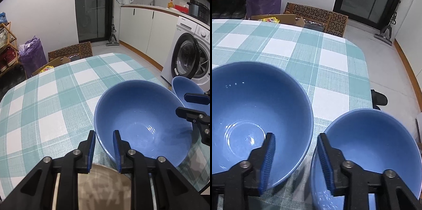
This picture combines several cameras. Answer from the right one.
1. Looking at this photo, is the small bowl at [371, 146] farther from the camera than pixel [223, 136]? (Y/N)
Y
2. Would you say the table at [265, 44] or the big bowl at [242, 118] is farther from the camera?
the table
3. depth from camera for pixel [295, 48]
14.4 inches
4. Depth of pixel [248, 45] from the viewer?
13.4 inches
5. Work out how far pixel [340, 166] is from the camera's viewpoint.
3.2 inches
6. How far is pixel [264, 4] located from the table at [265, 44]?
24.5 inches
